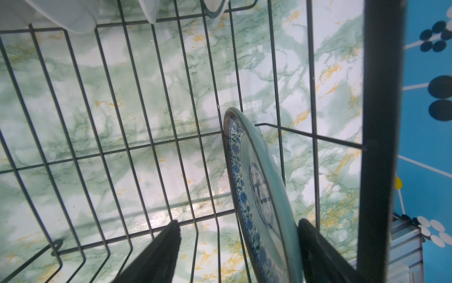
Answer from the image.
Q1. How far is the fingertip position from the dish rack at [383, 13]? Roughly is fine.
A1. 12 cm

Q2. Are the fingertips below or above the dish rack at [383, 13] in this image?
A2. below

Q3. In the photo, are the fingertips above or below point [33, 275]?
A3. above

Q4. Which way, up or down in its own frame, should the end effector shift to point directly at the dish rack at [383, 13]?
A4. up

